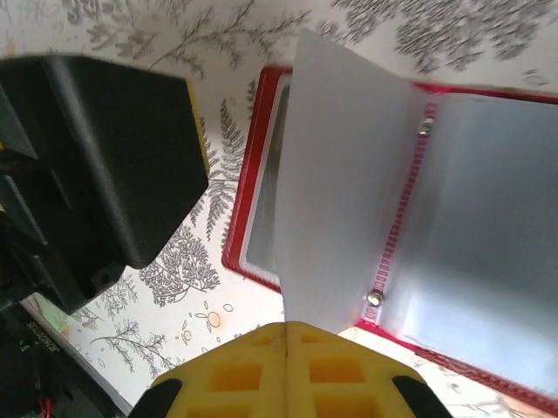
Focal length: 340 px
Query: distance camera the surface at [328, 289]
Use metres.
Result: Maybe 0.124 m.
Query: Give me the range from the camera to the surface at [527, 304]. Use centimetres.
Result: I'd say 12.1 cm.
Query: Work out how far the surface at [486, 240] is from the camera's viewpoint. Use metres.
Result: Roughly 0.126 m from the viewpoint.
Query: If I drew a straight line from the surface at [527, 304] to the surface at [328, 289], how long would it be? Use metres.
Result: It comes to 0.072 m.
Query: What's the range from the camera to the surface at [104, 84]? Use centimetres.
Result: Approximately 8.1 cm.
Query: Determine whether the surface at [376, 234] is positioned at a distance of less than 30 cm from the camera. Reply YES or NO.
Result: YES
